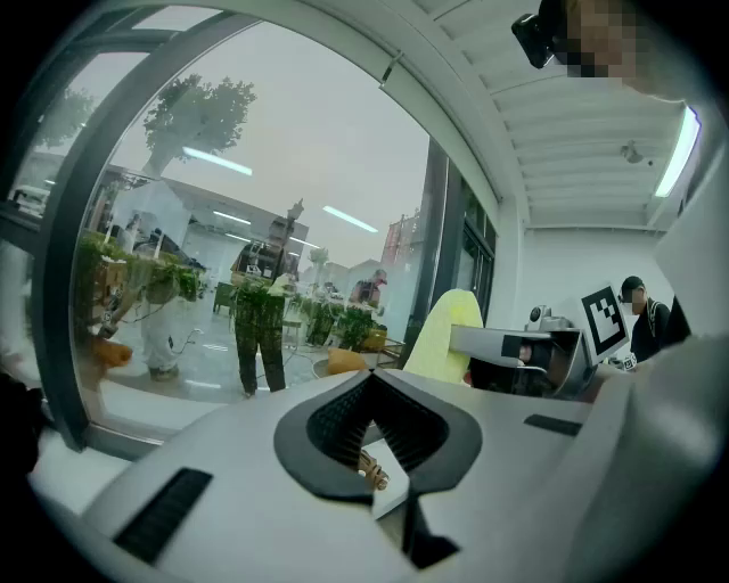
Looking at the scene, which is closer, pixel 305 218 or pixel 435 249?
pixel 305 218

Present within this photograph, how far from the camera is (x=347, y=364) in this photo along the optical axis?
0.83m

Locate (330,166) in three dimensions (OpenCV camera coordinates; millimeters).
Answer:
(-186, -632, 769)

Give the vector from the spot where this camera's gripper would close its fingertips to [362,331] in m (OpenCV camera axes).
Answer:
(-0.030, 0.182, 0.811)

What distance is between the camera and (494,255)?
4.940 feet

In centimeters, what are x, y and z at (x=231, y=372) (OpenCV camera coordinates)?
(-54.5, 34.0, 54.8)

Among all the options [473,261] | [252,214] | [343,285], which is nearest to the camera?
[252,214]

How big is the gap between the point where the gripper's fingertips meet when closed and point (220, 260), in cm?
72.2

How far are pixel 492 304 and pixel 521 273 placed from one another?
44.6 centimetres

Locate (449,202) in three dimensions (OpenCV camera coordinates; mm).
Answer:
(565, -597, 1040)

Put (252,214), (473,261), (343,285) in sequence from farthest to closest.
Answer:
(473,261), (343,285), (252,214)

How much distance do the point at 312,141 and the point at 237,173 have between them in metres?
0.40

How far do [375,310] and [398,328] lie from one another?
0.712 ft

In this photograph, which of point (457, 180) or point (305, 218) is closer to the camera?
point (305, 218)

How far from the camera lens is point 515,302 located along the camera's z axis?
1.32 m

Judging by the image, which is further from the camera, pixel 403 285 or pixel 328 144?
pixel 403 285

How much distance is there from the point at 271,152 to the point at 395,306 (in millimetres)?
1062

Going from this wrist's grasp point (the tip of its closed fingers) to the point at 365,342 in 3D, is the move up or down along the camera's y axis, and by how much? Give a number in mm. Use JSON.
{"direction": "down", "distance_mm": 241}

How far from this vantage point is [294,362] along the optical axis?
2.287ft

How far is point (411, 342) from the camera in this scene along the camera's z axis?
105.2cm

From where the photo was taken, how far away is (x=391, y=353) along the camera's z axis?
102.5cm

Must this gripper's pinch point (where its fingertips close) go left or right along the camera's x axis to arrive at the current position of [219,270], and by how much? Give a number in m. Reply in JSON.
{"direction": "left", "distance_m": 0.566}

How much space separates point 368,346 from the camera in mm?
930

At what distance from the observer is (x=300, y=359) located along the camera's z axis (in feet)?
2.35

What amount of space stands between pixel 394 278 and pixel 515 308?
128.7 cm

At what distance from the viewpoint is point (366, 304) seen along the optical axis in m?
0.95

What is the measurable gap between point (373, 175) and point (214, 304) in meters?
1.04
